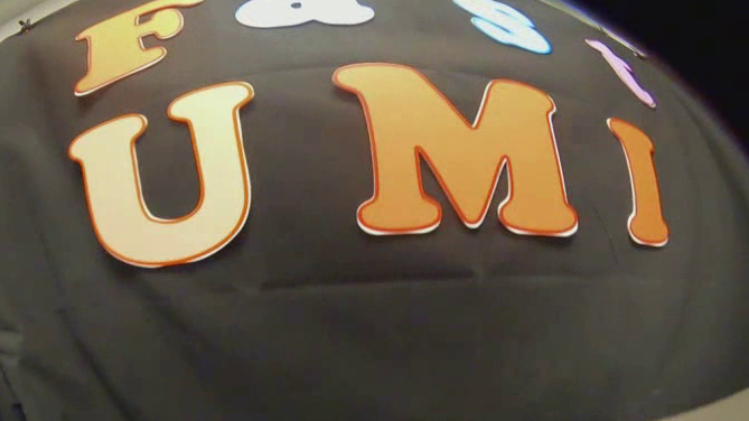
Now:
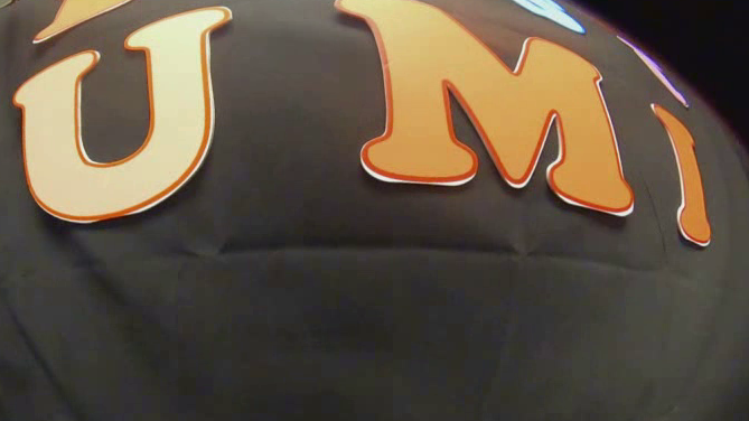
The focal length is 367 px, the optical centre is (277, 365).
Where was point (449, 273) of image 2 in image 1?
[427, 298]
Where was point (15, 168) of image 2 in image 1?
[80, 217]
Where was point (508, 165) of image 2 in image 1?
[466, 210]
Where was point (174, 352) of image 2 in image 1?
[224, 366]
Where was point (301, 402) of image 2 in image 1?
[324, 401]
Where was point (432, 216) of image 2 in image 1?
[411, 257]
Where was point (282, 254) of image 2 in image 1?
[305, 291]
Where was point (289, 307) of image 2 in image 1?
[312, 329]
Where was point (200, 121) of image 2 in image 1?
[240, 190]
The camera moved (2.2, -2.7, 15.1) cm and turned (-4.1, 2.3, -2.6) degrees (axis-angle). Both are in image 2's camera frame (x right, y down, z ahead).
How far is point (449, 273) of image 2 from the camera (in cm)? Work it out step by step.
Match in image 1: (427, 298)
Lens distortion: too large to triangulate
Estimated depth ≈ 36.3 cm
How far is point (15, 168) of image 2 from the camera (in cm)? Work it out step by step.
Match in image 1: (80, 217)
Lens distortion: too large to triangulate
Estimated depth ≈ 35.3 cm
